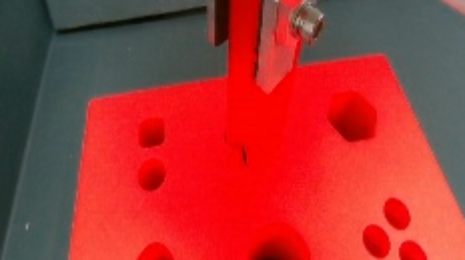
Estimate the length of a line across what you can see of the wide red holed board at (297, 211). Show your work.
True span ≈ 22.8 cm
Edges: (77, 211), (459, 211)
Apparent span = 459 − 77 = 382 px
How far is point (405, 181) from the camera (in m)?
0.193
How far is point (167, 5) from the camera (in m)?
0.338
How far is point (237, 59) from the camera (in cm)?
15.2
